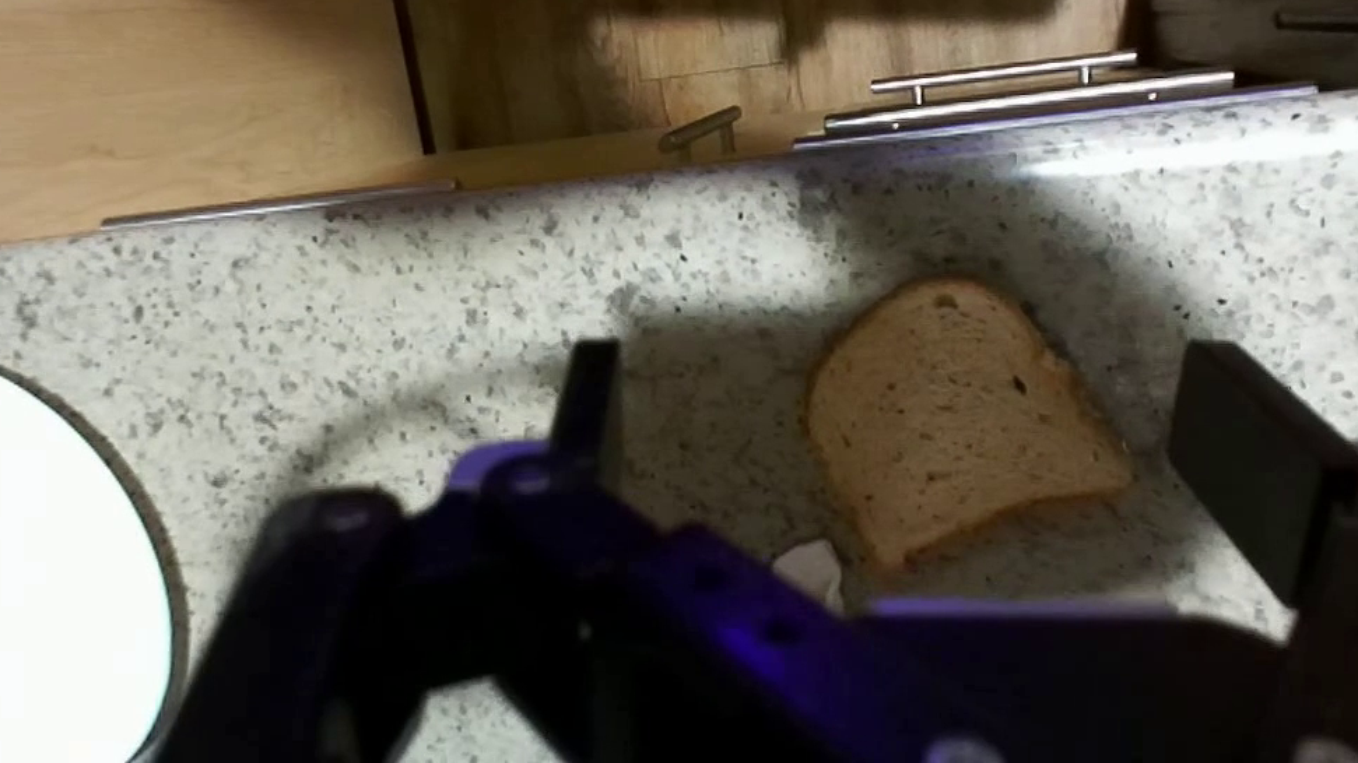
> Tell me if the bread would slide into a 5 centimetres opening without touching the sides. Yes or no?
No
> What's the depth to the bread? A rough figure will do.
35 centimetres
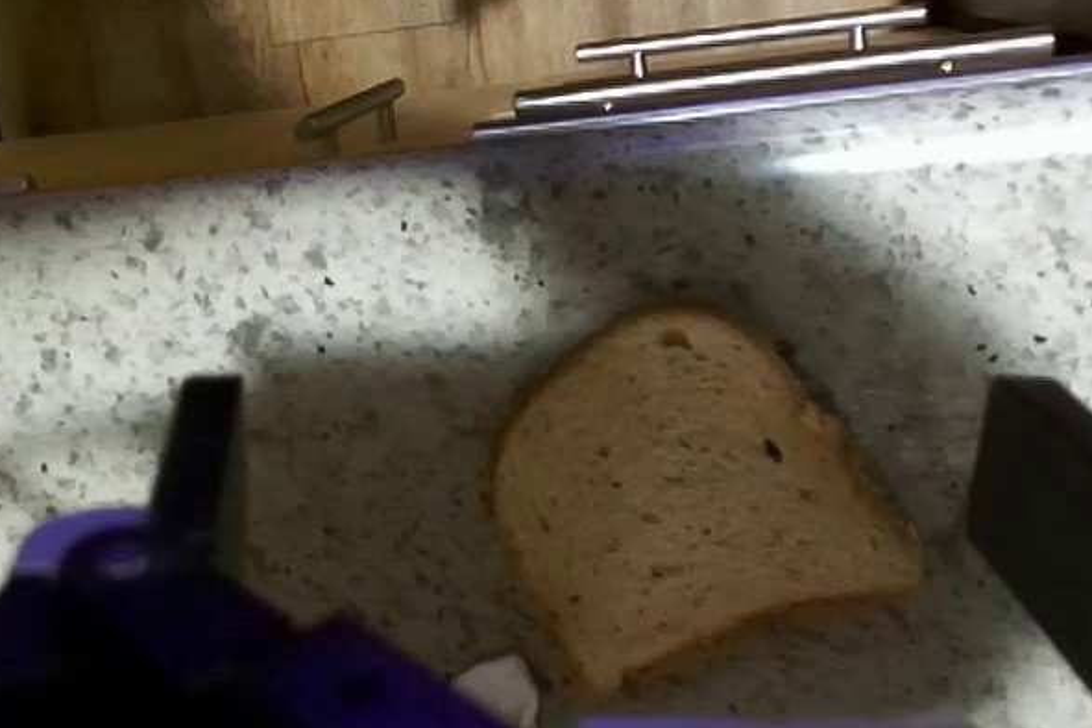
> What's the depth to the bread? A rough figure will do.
35 centimetres
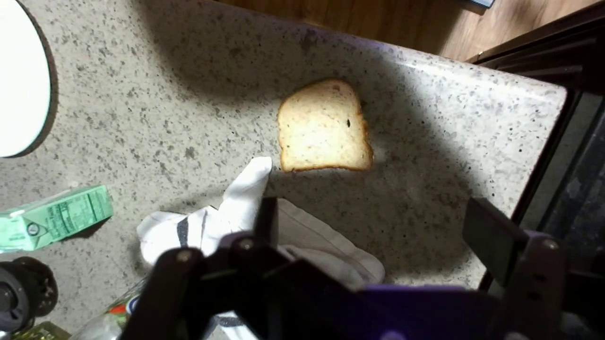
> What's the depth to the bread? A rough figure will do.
34 centimetres
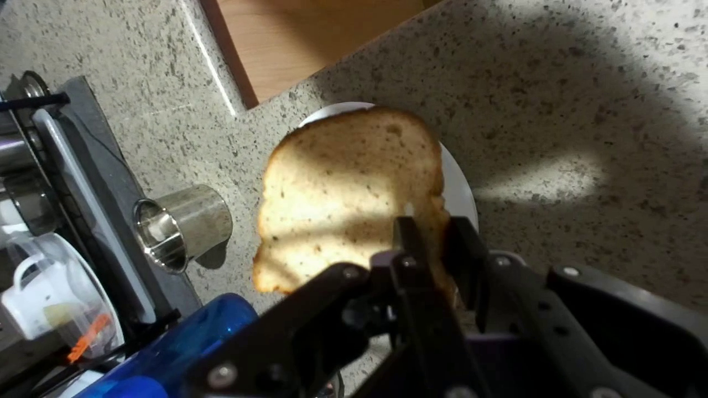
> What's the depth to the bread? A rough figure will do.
17 centimetres
